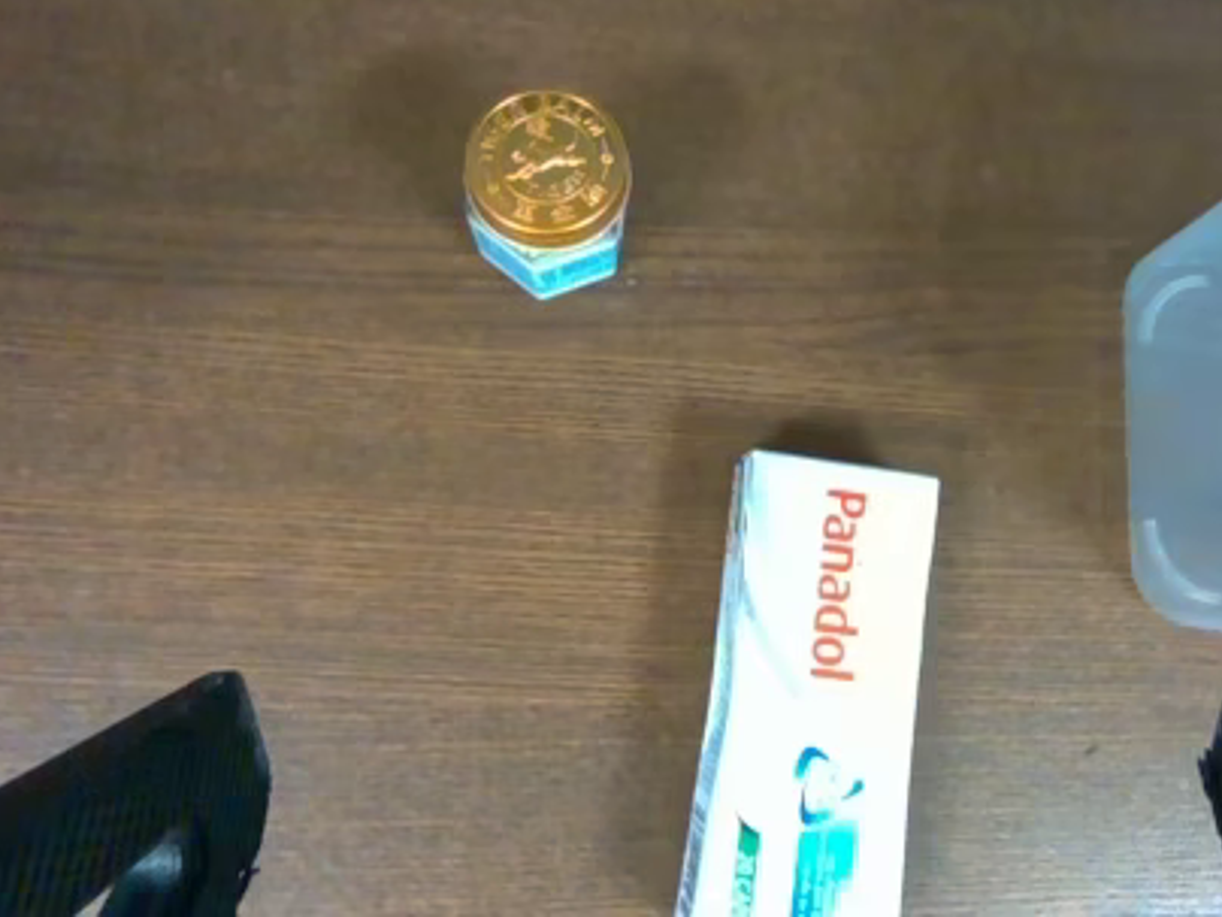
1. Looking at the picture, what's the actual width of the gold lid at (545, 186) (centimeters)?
4 cm
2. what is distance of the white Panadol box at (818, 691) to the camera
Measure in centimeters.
24 cm
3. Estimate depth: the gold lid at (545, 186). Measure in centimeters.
24 cm
